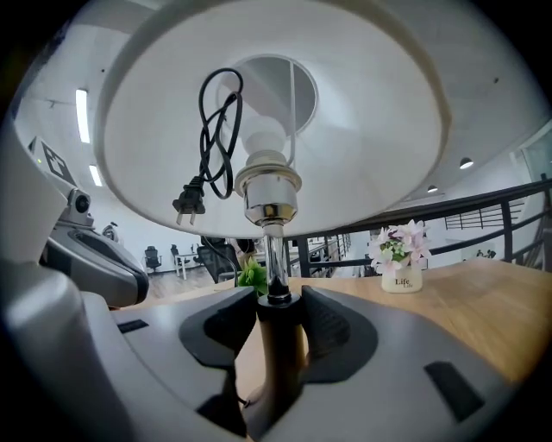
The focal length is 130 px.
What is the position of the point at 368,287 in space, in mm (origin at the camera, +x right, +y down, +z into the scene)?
(305, 224, 366)

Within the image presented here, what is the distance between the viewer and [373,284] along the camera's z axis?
0.379 meters

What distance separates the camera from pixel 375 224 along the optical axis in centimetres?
59.8

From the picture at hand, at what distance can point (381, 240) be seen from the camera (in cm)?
32.2

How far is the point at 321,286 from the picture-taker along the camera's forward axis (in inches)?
18.56

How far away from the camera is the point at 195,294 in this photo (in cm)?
46.2

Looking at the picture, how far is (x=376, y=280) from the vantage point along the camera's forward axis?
0.399 metres

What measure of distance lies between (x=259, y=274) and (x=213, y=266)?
1.077 metres

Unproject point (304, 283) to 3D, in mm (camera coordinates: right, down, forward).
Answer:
(111, 266, 529)

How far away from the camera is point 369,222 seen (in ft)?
2.009

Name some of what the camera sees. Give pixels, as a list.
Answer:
- shade (211, 129)

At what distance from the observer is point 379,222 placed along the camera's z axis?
588mm
